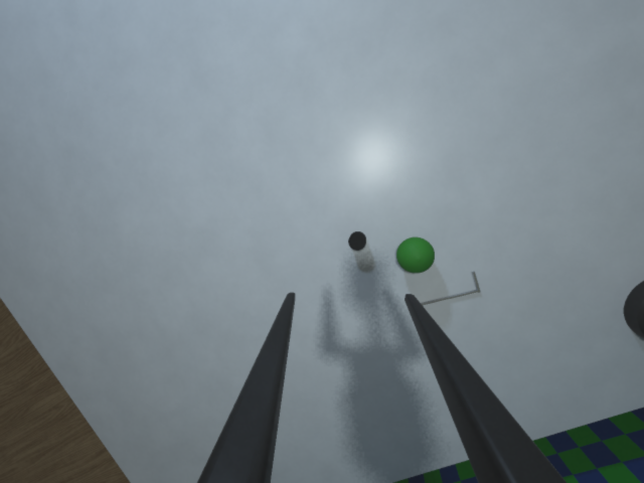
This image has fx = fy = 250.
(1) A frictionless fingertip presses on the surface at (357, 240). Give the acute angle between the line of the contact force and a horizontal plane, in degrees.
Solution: 89
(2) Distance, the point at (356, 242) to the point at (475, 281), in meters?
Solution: 0.165
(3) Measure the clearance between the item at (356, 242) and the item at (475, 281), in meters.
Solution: 0.113
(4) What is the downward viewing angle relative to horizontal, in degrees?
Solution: 75
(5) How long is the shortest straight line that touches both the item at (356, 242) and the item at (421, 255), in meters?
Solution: 0.041
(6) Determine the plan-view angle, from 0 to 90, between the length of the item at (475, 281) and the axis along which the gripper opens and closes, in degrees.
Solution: 20
